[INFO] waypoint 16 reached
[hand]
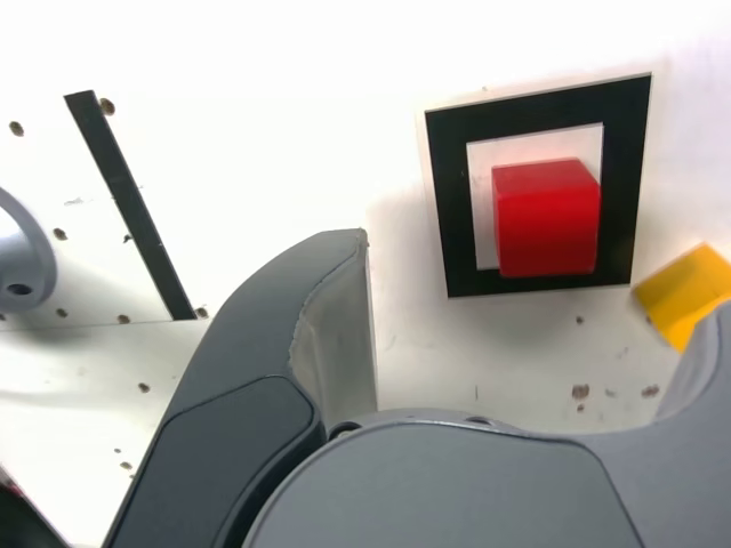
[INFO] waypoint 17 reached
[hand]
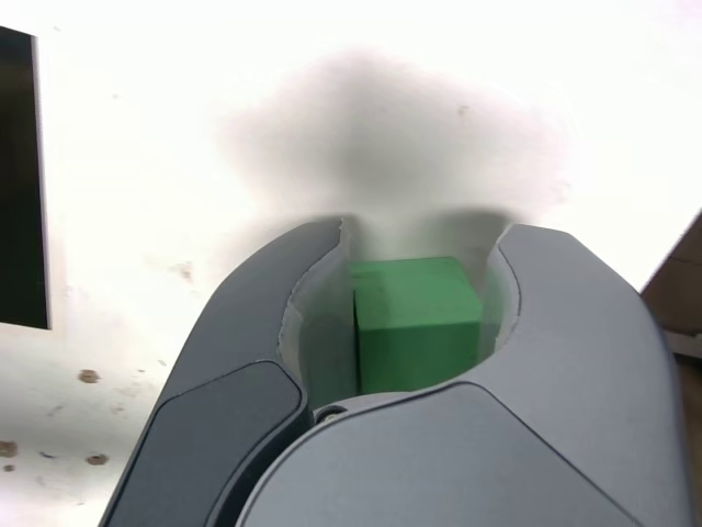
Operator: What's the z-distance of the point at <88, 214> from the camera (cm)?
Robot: 14.4 centimetres, roughly.
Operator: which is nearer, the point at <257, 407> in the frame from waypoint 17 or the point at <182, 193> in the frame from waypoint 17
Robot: The point at <257, 407> in the frame from waypoint 17 is closer.
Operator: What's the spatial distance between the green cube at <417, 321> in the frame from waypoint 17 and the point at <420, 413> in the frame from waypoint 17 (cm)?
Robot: Best guess: 6.4 centimetres.
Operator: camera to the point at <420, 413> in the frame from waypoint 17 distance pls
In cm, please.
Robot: Estimated at 6.0 centimetres.
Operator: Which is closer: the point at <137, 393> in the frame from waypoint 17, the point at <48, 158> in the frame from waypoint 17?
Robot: Pretty sure it's the point at <48, 158> in the frame from waypoint 17.
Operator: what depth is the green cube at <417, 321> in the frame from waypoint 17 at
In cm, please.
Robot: Somewhere near 12.3 centimetres.
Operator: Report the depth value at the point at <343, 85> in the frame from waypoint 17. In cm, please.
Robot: 13.0 centimetres or so.
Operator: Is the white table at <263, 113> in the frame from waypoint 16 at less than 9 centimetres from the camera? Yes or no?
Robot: no
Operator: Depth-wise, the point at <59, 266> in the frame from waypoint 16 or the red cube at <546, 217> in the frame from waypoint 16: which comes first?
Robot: The red cube at <546, 217> in the frame from waypoint 16, by the look of it.
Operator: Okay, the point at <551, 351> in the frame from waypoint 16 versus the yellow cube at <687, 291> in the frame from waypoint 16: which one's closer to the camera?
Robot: I'd say the yellow cube at <687, 291> in the frame from waypoint 16.
